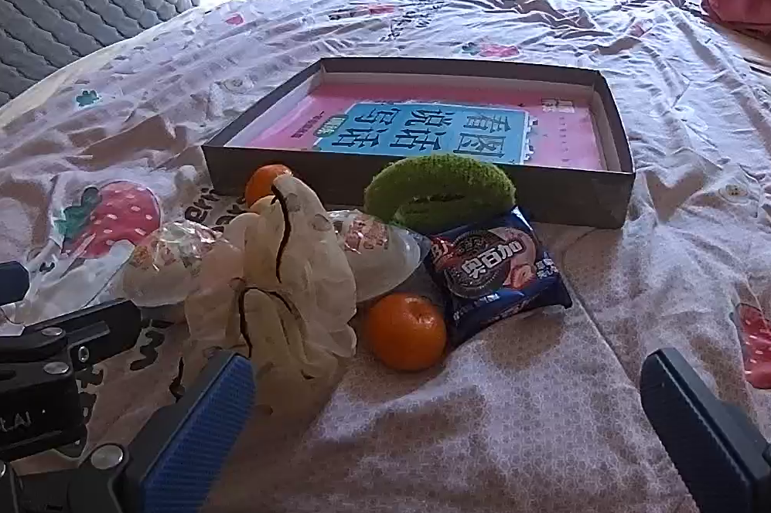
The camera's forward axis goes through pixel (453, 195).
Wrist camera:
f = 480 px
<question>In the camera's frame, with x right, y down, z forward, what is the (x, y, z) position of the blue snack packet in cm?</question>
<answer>[2.2, 2.7, 23.3]</answer>
